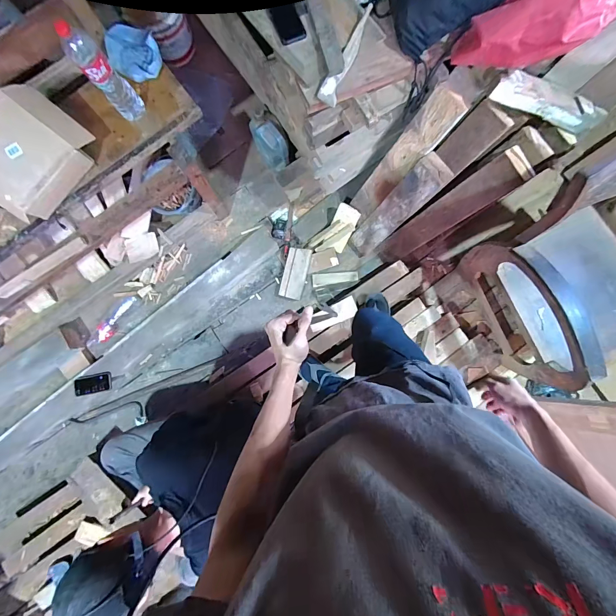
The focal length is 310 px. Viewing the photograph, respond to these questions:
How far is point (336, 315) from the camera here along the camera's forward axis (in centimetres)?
131.9

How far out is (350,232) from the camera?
4.899ft

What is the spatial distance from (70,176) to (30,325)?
0.89 meters

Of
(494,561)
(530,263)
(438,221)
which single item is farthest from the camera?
(438,221)

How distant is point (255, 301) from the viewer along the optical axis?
154.9 cm

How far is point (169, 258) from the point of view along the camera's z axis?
4.940ft

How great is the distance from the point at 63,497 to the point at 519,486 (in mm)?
1937

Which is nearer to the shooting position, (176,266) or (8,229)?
(8,229)

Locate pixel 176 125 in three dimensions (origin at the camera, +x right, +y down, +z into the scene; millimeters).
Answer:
(-454, -628, 1080)

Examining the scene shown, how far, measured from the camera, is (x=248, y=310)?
5.110ft

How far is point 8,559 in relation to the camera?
1.36 metres

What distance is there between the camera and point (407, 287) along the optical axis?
1.39 m

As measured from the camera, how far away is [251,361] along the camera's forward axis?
141.2cm

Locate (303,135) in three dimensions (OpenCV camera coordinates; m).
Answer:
(-0.016, -0.589, 1.071)

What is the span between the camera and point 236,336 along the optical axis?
1579mm

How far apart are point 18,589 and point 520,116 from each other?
2.72 meters

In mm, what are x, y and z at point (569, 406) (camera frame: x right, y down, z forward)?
(967, 366, 1161)

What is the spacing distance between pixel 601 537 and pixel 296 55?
3.634 feet

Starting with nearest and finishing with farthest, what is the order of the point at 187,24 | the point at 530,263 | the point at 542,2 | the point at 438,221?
the point at 542,2
the point at 530,263
the point at 438,221
the point at 187,24

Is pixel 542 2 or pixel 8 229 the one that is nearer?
pixel 542 2

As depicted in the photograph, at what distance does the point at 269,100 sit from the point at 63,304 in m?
1.36

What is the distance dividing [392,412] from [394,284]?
3.589 feet

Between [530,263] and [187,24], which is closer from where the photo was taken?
[530,263]
